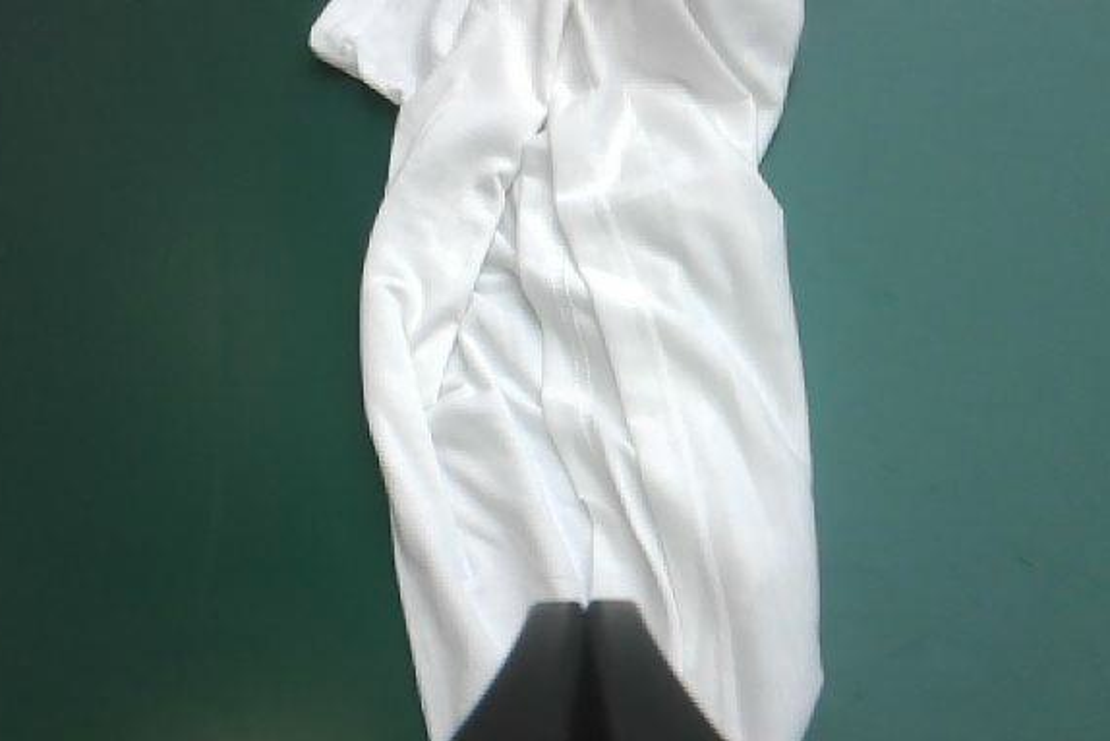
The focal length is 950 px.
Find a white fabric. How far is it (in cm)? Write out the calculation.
Location: (583, 353)
Endpoints: (367, 399), (803, 386)
Size in pixels = sqrt((803 - 367)^2 + (399 - 386)^2) = 436 px
Physical size: about 17.7 cm
Depth = focal length * physical size / size in pixels = 950 * 17.7 / 436 = 38.6 cm
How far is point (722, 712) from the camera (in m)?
0.343
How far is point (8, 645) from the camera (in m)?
0.383
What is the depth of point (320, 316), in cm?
41.6
